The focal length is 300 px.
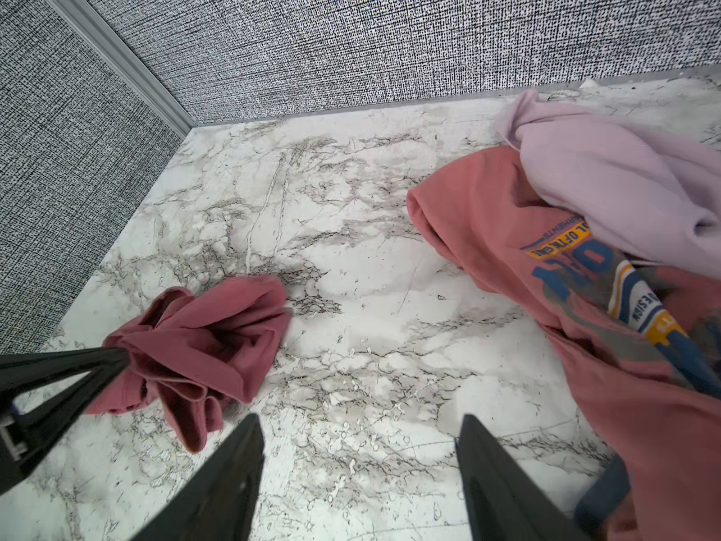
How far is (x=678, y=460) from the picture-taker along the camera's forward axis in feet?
0.463

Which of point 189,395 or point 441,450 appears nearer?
point 441,450

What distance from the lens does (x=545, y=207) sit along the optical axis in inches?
10.73

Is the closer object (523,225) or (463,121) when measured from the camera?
(523,225)

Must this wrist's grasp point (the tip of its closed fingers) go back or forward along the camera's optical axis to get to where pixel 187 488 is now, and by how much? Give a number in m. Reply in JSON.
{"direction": "back", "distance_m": 0.028}

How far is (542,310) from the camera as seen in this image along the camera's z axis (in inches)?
8.75

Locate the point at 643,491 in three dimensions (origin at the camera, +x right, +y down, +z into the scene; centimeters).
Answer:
(14.5, 10.6, 15.8)

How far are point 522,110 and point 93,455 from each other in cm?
64.0

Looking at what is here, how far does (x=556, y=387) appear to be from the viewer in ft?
0.803

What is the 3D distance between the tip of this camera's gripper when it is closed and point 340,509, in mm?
223

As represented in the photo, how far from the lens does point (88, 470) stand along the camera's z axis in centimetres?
38.3

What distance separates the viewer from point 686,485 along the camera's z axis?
0.451ft

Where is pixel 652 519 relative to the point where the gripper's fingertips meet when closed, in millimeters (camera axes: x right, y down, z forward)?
(143, 66, 55)

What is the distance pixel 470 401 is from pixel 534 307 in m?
0.095

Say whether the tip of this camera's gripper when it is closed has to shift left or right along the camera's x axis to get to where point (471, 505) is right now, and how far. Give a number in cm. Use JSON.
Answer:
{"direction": "right", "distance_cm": 3.2}

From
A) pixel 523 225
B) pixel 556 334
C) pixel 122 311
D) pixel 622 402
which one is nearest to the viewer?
pixel 622 402

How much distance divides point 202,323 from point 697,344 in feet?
1.208

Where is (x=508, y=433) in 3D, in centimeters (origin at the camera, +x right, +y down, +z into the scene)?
(11.8, 12.1, 24.4)

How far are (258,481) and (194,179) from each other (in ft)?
2.061

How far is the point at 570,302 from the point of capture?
183mm

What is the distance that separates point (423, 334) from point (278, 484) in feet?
0.626

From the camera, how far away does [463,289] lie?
0.306 m

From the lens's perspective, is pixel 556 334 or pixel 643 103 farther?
pixel 643 103

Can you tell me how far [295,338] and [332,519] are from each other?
16.3cm

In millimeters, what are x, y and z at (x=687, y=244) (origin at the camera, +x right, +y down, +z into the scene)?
(153, -12, 140)

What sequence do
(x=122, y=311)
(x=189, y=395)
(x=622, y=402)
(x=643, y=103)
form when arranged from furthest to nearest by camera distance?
(x=122, y=311), (x=643, y=103), (x=189, y=395), (x=622, y=402)

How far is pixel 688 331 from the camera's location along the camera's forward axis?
6.38 inches
